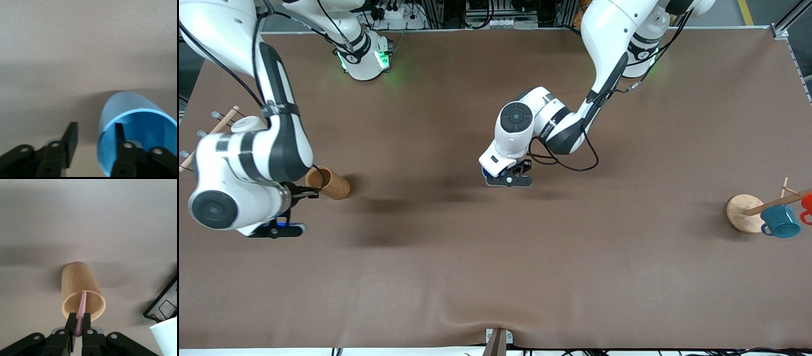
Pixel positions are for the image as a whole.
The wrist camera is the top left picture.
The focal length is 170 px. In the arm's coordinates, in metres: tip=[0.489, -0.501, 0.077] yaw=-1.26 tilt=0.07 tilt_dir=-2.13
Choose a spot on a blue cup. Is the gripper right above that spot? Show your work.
Blue cup: at (139, 136)
Spot straight below the gripper: (95, 138)
Offset right in the picture ≈ 0.054 m
Offset up in the picture ≈ -0.024 m
Picture right, in the arm's axes = (cos(yaw), sin(yaw)) = (cos(-1.26), sin(-1.26)) = (0.306, -0.952)
Picture up, in the arm's axes = (-sin(yaw), cos(yaw)) = (0.952, 0.306)
Move = offset right × picture right + offset up × picture up = 0.054 × (0.306, -0.952) + (-0.024) × (0.952, 0.306) = (-0.006, -0.059) m
Goal = tip + move = (0.489, -0.501) + (-0.006, -0.059) = (0.483, -0.560) m
Distance to move = √((-0.006)² + (-0.059)²) = 0.059 m
Lined up (within 0.02 m)? 0.059 ≥ 0.02, so no
